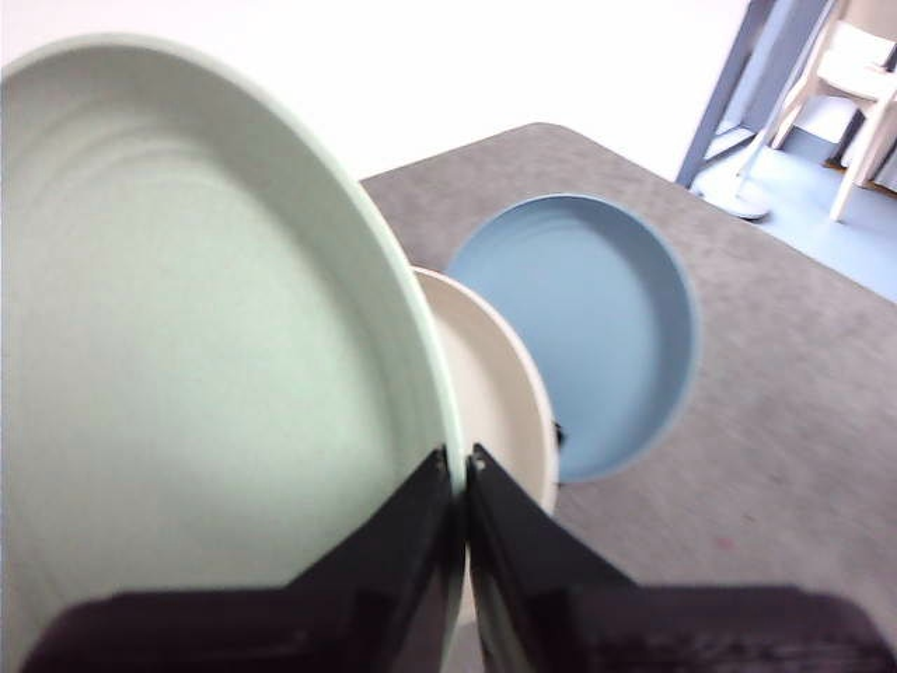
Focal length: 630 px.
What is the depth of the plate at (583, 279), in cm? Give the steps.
Actual size ≈ 18.4 cm
Edge pixels: (527, 201), (656, 438)
Size in pixels = √((656 - 527)² + (438 - 201)²) = 270 px
Depth = focal length × actual size / size in pixels = 630 × 18.4 / 270 = 42.9 cm
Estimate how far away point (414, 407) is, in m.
0.15
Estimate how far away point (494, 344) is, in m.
0.32
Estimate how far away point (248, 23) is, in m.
0.56
